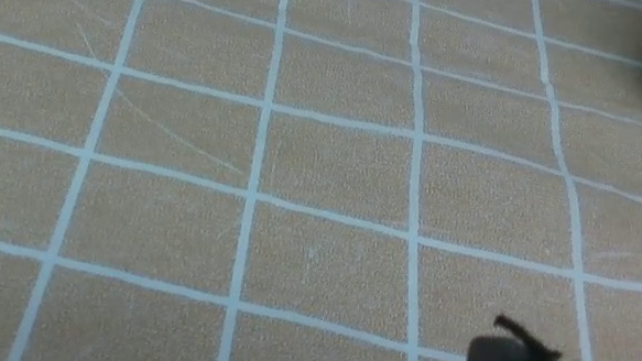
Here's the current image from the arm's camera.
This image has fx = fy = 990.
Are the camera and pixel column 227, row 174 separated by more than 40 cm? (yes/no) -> no
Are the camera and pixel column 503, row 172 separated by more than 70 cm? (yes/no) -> no
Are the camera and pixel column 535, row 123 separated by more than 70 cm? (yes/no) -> no
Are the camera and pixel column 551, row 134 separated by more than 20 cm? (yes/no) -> yes
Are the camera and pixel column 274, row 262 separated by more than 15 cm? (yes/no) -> yes
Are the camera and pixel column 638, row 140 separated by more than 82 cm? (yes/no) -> no
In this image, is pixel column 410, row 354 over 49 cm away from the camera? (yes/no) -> no
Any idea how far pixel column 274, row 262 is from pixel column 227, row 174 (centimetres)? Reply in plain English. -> About 3.4 cm, straight-line.
